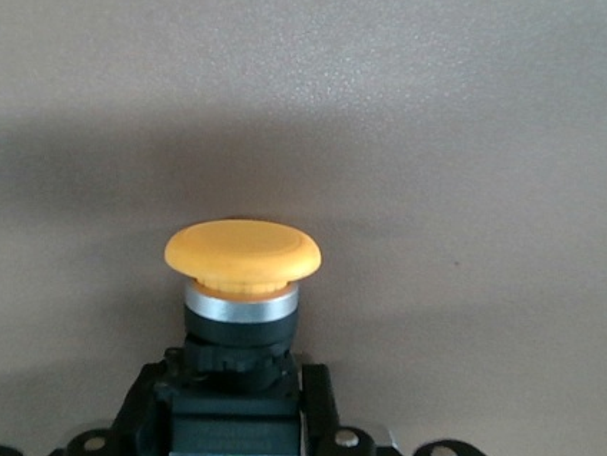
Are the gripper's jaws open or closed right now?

Closed around something

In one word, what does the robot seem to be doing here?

Holding

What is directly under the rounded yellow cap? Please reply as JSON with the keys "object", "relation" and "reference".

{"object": "silver ring", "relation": "under", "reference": "yellow cap"}

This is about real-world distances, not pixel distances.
Checking: how far is pixel (235, 43) from pixel (29, 187)? Round it.

3 inches

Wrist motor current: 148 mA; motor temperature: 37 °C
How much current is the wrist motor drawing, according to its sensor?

148 mA

Tell me the distance between pixel (275, 9) and pixel (398, 131). Round it.

2 inches

